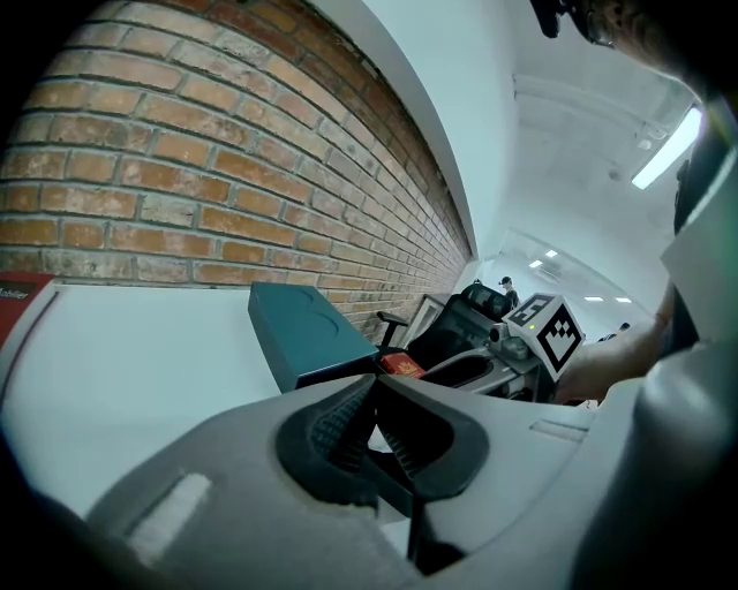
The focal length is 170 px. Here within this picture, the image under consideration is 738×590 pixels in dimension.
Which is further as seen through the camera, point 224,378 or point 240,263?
point 240,263

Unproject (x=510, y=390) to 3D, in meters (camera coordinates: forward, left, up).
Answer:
(0.139, -0.145, -0.102)

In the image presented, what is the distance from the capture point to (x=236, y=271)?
357mm

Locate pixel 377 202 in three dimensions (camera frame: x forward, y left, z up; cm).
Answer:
(58.9, -2.2, 32.9)

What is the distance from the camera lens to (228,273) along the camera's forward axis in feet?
1.130

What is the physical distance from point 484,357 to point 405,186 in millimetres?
697

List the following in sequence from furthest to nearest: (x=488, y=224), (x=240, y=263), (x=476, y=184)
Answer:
1. (x=488, y=224)
2. (x=476, y=184)
3. (x=240, y=263)

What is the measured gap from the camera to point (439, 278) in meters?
1.700

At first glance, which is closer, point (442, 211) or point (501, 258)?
point (442, 211)

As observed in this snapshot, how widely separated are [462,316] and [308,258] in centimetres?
103.1

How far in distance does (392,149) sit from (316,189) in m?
0.330

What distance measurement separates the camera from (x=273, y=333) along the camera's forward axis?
21.9cm

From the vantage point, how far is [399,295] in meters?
1.132

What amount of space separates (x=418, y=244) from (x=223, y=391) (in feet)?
3.372

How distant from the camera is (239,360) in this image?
0.221 meters

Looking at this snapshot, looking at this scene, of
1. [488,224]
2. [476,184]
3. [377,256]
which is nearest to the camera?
[377,256]

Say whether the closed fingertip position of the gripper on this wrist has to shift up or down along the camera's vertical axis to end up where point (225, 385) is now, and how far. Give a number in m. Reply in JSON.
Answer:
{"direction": "down", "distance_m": 0.070}

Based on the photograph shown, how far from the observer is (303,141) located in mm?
315

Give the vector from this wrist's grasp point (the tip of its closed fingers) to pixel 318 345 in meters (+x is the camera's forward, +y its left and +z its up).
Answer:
(0.131, 0.084, -0.023)

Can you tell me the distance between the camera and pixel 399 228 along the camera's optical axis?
771mm

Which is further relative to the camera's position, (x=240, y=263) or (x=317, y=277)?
(x=317, y=277)

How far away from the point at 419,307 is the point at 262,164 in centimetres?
153.7

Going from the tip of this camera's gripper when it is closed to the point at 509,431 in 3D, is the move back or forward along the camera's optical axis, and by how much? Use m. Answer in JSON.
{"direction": "back", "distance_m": 0.066}

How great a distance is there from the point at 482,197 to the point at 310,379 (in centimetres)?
151.6

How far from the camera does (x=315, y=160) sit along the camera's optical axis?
362 mm

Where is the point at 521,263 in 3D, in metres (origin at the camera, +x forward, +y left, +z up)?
(3.593, -3.822, 0.754)

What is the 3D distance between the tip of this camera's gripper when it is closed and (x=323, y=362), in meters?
0.131
